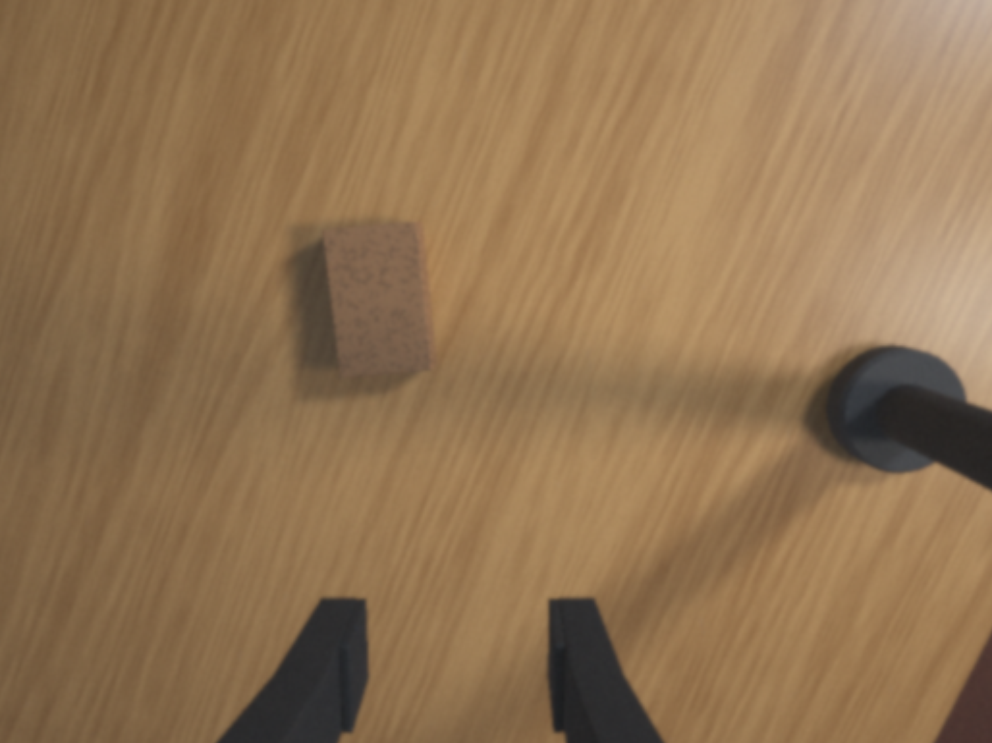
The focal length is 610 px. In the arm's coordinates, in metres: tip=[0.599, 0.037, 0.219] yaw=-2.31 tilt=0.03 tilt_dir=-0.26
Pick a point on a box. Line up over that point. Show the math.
Box: pixel (381, 300)
Going straight down, the gripper lands at: (493, 375)
Offset right in the picture ≈ -0.075 m
Offset up in the picture ≈ 0.057 m
Picture right, in the arm's axes = (cos(yaw), sin(yaw)) = (cos(-2.31), sin(-2.31)) = (-0.674, -0.739)
Picture up, in the arm's axes = (-sin(yaw), cos(yaw)) = (0.739, -0.674)
Move = offset right · picture right + offset up · picture up = -0.075 · (-0.674, -0.739) + 0.057 · (0.739, -0.674) = (0.093, 0.017) m
Target = tip + move = (0.599, 0.037) + (0.093, 0.017) = (0.692, 0.054) m
Distance to move = √(0.093² + 0.017²) = 0.095 m
Lined up to begin with (within 0.02 m)? 0.095 ≥ 0.02, so no
